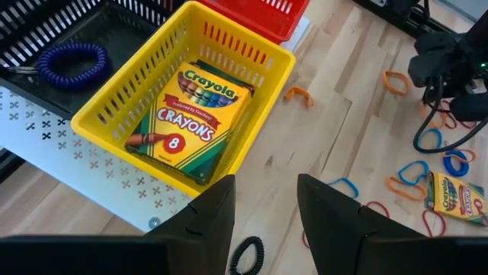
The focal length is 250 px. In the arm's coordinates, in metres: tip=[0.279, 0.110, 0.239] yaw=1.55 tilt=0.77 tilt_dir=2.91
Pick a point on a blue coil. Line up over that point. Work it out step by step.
Blue coil: at (72, 61)
Going straight down, the gripper lands at: (217, 225)
Error right in the picture: about -0.156 m
Error up in the picture: about 0.134 m
Picture right, in the arm's axes = (cos(yaw), sin(yaw)) = (cos(1.55), sin(1.55)) = (0.021, 1.000)
Picture up, in the arm's axes = (-sin(yaw), cos(yaw)) = (-1.000, 0.021)
Move = error right * picture right + error up * picture up = -0.156 * (0.021, 1.000) + 0.134 * (-1.000, 0.021) = (-0.137, -0.153) m
New position = tip + move = (0.279, 0.110) + (-0.137, -0.153) = (0.142, -0.043) m
Distance to move = sqrt((-0.137)^2 + (-0.153)^2) = 0.205 m
Lined up already (within 0.02 m)? 0.205 >= 0.02, so no
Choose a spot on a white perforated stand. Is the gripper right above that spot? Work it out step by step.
White perforated stand: at (46, 130)
Going straight down, the gripper lands at: (217, 225)
Error right in the picture: about -0.161 m
Error up in the picture: about 0.064 m
Picture right, in the arm's axes = (cos(yaw), sin(yaw)) = (cos(1.55), sin(1.55)) = (0.021, 1.000)
Picture up, in the arm's axes = (-sin(yaw), cos(yaw)) = (-1.000, 0.021)
Move = error right * picture right + error up * picture up = -0.161 * (0.021, 1.000) + 0.064 * (-1.000, 0.021) = (-0.067, -0.160) m
New position = tip + move = (0.279, 0.110) + (-0.067, -0.160) = (0.212, -0.050) m
Distance to move = sqrt((-0.067)^2 + (-0.160)^2) = 0.173 m
Lined up (within 0.02 m)? 0.173 >= 0.02, so no
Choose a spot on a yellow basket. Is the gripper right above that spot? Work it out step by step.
Yellow basket: at (184, 100)
Going straight down, the gripper lands at: (217, 225)
Error right in the picture: about -0.048 m
Error up in the picture: about 0.092 m
Picture right, in the arm's axes = (cos(yaw), sin(yaw)) = (cos(1.55), sin(1.55)) = (0.021, 1.000)
Picture up, in the arm's axes = (-sin(yaw), cos(yaw)) = (-1.000, 0.021)
Move = error right * picture right + error up * picture up = -0.048 * (0.021, 1.000) + 0.092 * (-1.000, 0.021) = (-0.093, -0.046) m
New position = tip + move = (0.279, 0.110) + (-0.093, -0.046) = (0.186, 0.064) m
Distance to move = sqrt((-0.093)^2 + (-0.046)^2) = 0.104 m
Lined up (within 0.02 m)? 0.104 >= 0.02, so no
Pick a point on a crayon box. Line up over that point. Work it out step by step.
Crayon box: at (191, 114)
Going straight down, the gripper lands at: (217, 225)
Error right in the picture: about -0.041 m
Error up in the picture: about 0.078 m
Picture right, in the arm's axes = (cos(yaw), sin(yaw)) = (cos(1.55), sin(1.55)) = (0.021, 1.000)
Picture up, in the arm's axes = (-sin(yaw), cos(yaw)) = (-1.000, 0.021)
Move = error right * picture right + error up * picture up = -0.041 * (0.021, 1.000) + 0.078 * (-1.000, 0.021) = (-0.079, -0.039) m
New position = tip + move = (0.279, 0.110) + (-0.079, -0.039) = (0.200, 0.071) m
Distance to move = sqrt((-0.079)^2 + (-0.039)^2) = 0.088 m
Lined up already (within 0.02 m)? 0.088 >= 0.02, so no
